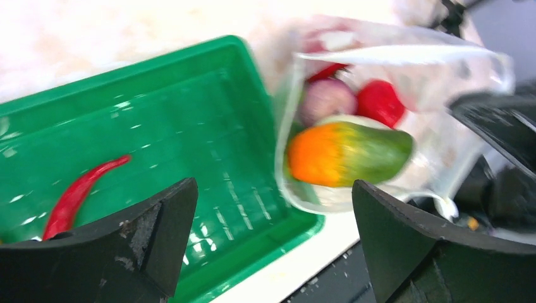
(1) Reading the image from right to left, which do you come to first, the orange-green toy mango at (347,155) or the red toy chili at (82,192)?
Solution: the orange-green toy mango
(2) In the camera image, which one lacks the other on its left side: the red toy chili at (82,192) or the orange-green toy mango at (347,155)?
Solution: the red toy chili
